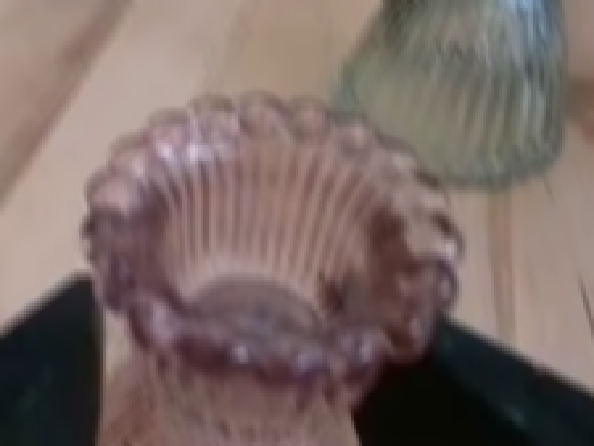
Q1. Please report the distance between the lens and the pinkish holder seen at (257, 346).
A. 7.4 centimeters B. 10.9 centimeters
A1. A

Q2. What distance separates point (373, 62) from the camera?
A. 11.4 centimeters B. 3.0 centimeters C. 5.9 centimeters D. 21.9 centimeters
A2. D

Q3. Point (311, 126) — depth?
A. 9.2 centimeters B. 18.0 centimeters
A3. A

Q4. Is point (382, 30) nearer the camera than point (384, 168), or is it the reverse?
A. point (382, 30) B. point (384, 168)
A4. B

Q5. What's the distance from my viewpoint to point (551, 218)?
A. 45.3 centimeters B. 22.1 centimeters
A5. B

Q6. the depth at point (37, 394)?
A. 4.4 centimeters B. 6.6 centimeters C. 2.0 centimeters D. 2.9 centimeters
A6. B

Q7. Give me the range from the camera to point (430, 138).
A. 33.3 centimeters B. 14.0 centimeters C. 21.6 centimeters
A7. C

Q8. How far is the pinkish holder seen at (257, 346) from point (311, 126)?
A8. 3.1 centimeters.

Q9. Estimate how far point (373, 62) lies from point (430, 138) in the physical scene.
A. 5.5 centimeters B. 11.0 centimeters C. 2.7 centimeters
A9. C

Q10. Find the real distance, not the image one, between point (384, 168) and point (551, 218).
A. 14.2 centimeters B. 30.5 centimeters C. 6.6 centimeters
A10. A

